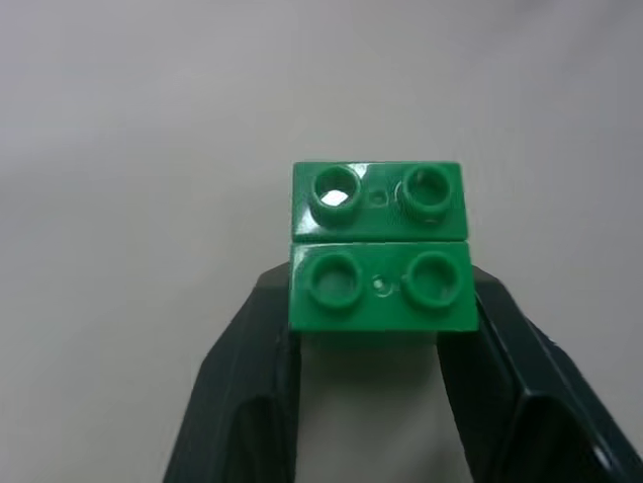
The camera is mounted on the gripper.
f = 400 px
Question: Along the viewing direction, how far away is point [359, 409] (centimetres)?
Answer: 8.4 cm

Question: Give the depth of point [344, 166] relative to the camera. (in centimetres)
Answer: 7.8 cm

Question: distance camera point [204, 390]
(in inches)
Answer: 2.4 in

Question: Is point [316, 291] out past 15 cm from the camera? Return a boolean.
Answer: false

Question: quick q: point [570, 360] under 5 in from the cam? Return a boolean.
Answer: true

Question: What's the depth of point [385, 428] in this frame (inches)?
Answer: 3.2 in

